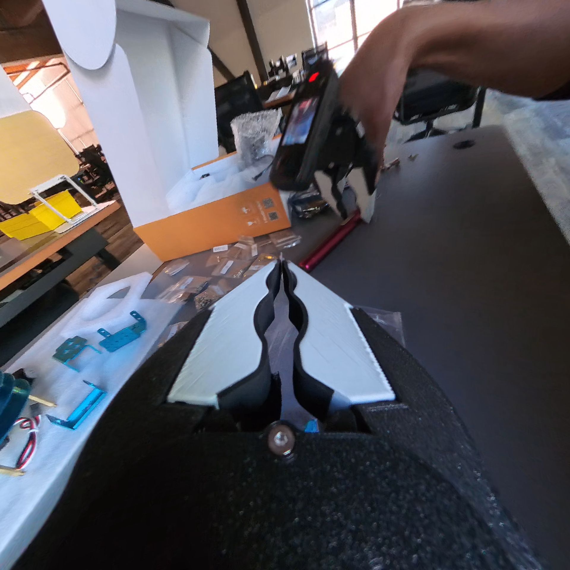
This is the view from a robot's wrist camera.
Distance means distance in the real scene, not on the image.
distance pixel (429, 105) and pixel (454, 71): 204.3 cm
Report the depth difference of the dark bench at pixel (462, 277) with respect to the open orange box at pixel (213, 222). -18.1 cm
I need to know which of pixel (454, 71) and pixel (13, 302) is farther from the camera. pixel (13, 302)
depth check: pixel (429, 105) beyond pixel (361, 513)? yep
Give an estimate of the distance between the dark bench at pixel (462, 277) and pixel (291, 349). 19.4 cm
